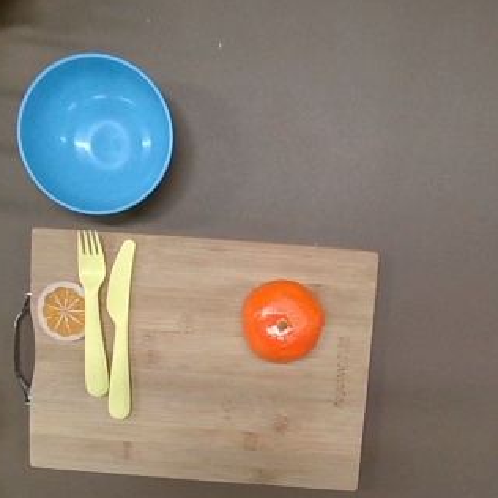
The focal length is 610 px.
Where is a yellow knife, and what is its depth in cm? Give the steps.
Location: (120, 281)
Endpoints: (116, 418), (121, 245)
Span in pixels = sqrt((121 - 116)^2 + (418 - 245)^2) = 173 px
Actual span ≈ 16.9 cm
Distance = focal length * actual span / span in pixels = 610 * 16.9 / 173 = 59.6 cm
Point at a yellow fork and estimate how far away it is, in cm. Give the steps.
Location: (89, 245)
Endpoints: (90, 230), (95, 394)
Span in pixels = sqrt((95 - 90)^2 + (394 - 230)^2) = 164 px
Actual span ≈ 15.8 cm
Distance = focal length * actual span / span in pixels = 610 * 15.8 / 164 = 58.8 cm
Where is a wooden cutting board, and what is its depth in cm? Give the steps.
Location: (221, 415)
Endpoints: (35, 347), (368, 371)
Span in pixels = sqrt((368 - 35)^2 + (371 - 347)^2) = 334 px
Actual span ≈ 32.5 cm
Distance = focal length * actual span / span in pixels = 610 * 32.5 / 334 = 59.4 cm
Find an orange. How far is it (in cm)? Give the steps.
Location: (281, 312)
Endpoints: (283, 279), (283, 361)
Span in pixels = 361 - 279 = 82 px
Actual span ≈ 7.3 cm
Distance = focal length * actual span / span in pixels = 610 * 7.3 / 82 = 54.3 cm
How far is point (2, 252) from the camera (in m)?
0.594
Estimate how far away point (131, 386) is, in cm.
59.8
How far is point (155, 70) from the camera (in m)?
0.570
